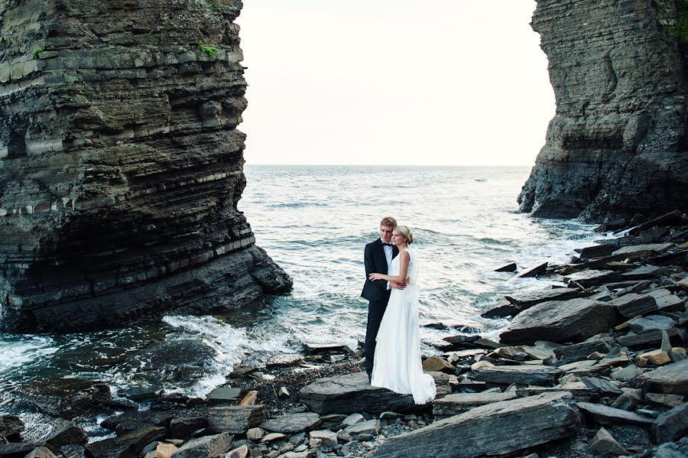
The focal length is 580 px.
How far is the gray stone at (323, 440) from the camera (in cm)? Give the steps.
Edges: (309, 439), (337, 439)
True span ~ 32.6 cm
Span in pixels = 337 - 309 = 28 px
Distance from the camera = focal length * true span / span in pixels = 580 * 32.6 / 28 = 675.3 cm
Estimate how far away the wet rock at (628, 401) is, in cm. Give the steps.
Edges: (618, 408), (640, 389)
True span ~ 30.8 cm
Span in pixels = sqrt((640 - 618)**2 + (408 - 389)**2) = 29 px
Distance from the camera = focal length * true span / span in pixels = 580 * 30.8 / 29 = 616.0 cm
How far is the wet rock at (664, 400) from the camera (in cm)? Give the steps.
Edges: (644, 399), (683, 401)
True span ~ 39.7 cm
Span in pixels = sqrt((683 - 644)**2 + (401 - 399)**2) = 39 px
Distance from the camera = focal length * true span / span in pixels = 580 * 39.7 / 39 = 590.4 cm
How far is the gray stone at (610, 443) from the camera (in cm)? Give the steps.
Edges: (599, 428), (625, 454)
True span ~ 33.6 cm
Span in pixels = sqrt((625 - 599)**2 + (454 - 428)**2) = 37 px
Distance from the camera = focal length * true span / span in pixels = 580 * 33.6 / 37 = 526.7 cm
